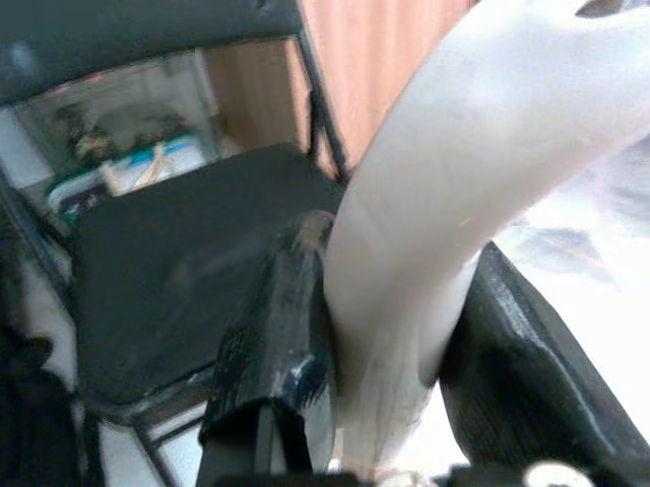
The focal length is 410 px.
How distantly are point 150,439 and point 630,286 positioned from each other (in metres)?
1.010

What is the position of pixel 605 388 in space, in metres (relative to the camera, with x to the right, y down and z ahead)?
(0.041, 0.022, 0.061)

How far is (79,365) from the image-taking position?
0.404 metres

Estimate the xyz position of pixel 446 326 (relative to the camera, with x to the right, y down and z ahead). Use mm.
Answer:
(18, 13, 62)

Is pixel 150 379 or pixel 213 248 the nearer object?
pixel 150 379

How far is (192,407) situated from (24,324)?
0.713m

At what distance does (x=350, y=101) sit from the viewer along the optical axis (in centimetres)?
101.4

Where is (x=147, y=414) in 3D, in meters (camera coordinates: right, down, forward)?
(-0.169, 0.166, 0.385)

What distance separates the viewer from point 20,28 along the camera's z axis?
0.434 m

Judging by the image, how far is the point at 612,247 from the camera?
1.007 metres

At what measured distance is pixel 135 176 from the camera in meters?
1.035

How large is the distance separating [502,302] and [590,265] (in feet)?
3.574

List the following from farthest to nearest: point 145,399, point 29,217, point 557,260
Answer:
point 557,260, point 29,217, point 145,399

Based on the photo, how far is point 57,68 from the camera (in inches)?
18.20

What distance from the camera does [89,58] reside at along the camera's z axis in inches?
18.62

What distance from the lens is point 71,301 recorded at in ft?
1.559

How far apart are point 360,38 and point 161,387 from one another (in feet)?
2.684

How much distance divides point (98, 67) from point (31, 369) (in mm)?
586

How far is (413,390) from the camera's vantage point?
7.0 centimetres

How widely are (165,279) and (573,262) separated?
921 mm

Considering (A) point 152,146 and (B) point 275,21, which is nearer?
(B) point 275,21

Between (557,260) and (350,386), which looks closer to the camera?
(350,386)

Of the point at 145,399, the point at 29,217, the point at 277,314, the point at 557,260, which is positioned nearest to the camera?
the point at 277,314
